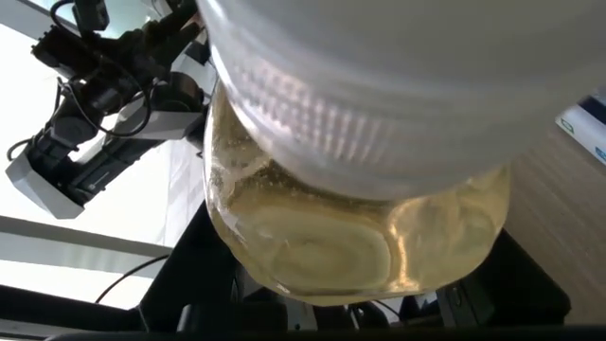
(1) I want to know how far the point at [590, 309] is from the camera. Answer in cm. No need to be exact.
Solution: 28 centimeters
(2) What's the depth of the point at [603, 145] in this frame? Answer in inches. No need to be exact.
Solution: 11 inches
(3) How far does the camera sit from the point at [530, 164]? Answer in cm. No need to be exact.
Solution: 36 centimeters
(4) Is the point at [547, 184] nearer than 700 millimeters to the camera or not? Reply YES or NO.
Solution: YES
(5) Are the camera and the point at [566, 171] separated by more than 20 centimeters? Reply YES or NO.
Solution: YES
